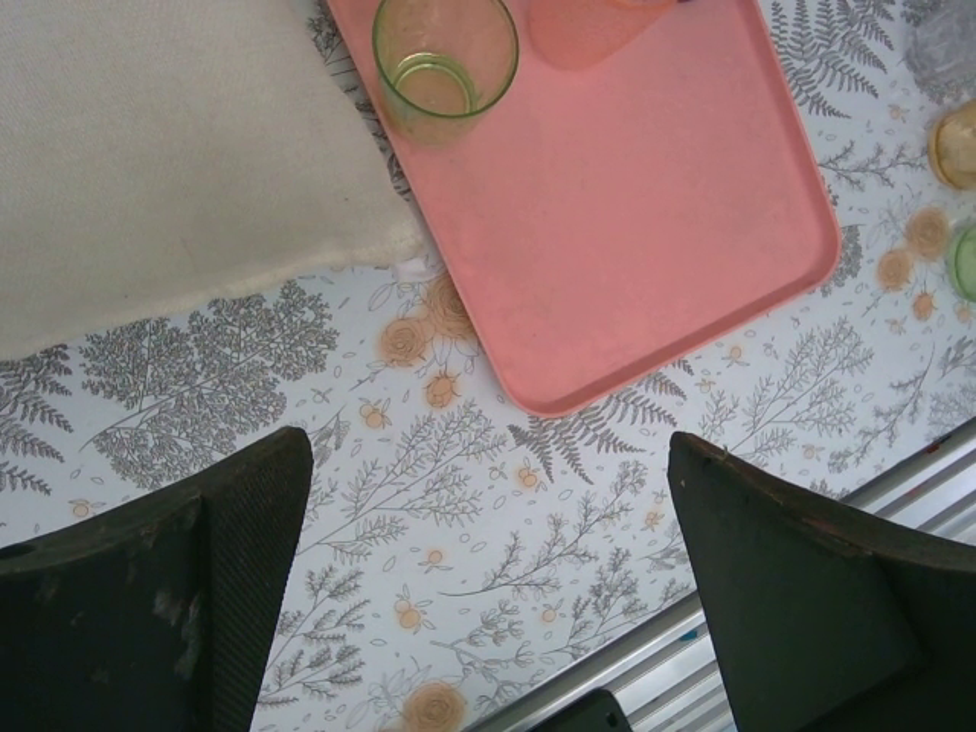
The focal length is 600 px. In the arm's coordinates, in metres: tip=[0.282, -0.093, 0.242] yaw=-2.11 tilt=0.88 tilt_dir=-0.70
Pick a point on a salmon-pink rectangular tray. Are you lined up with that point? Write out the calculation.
Salmon-pink rectangular tray: pixel (635, 205)
Spot straight below the gripper: (421, 394)
Gap right in the image: about 0.143 m
Gap up in the image: about 0.125 m
Image right, in the arm's axes = (cos(yaw), sin(yaw)) = (cos(-2.11), sin(-2.11)) = (-0.513, -0.858)
Image up, in the arm's axes = (-sin(yaw), cos(yaw)) = (0.858, -0.513)
Move = gap right * image right + gap up * image up = 0.143 * (-0.513, -0.858) + 0.125 * (0.858, -0.513) = (0.034, -0.187) m
Target = tip + move = (0.282, -0.093) + (0.034, -0.187) = (0.316, -0.280) m
Distance to move = sqrt(0.034^2 + (-0.187)^2) = 0.190 m
Lined up (within 0.02 m)? 0.190 >= 0.02, so no
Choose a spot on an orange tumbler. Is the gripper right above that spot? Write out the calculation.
Orange tumbler: pixel (574, 34)
Spot straight below the gripper: (421, 394)
Gap right in the image: about 0.082 m
Gap up in the image: about 0.204 m
Image right, in the arm's axes = (cos(yaw), sin(yaw)) = (cos(-2.11), sin(-2.11)) = (-0.513, -0.858)
Image up, in the arm's axes = (-sin(yaw), cos(yaw)) = (0.858, -0.513)
Move = gap right * image right + gap up * image up = 0.082 * (-0.513, -0.858) + 0.204 * (0.858, -0.513) = (0.133, -0.175) m
Target = tip + move = (0.282, -0.093) + (0.133, -0.175) = (0.415, -0.268) m
Distance to move = sqrt(0.133^2 + (-0.175)^2) = 0.220 m
Lined up (within 0.02 m)? 0.220 >= 0.02, so no
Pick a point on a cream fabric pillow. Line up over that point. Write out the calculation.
Cream fabric pillow: pixel (188, 160)
Spot straight below the gripper: (421, 394)
Gap right in the image: about -0.102 m
Gap up in the image: about 0.101 m
Image right, in the arm's axes = (cos(yaw), sin(yaw)) = (cos(-2.11), sin(-2.11)) = (-0.513, -0.858)
Image up, in the arm's axes = (-sin(yaw), cos(yaw)) = (0.858, -0.513)
Move = gap right * image right + gap up * image up = -0.102 * (-0.513, -0.858) + 0.101 * (0.858, -0.513) = (0.139, 0.036) m
Target = tip + move = (0.282, -0.093) + (0.139, 0.036) = (0.421, -0.057) m
Distance to move = sqrt(0.139^2 + 0.036^2) = 0.144 m
Lined up before moving (within 0.02 m)? 0.144 >= 0.02, so no
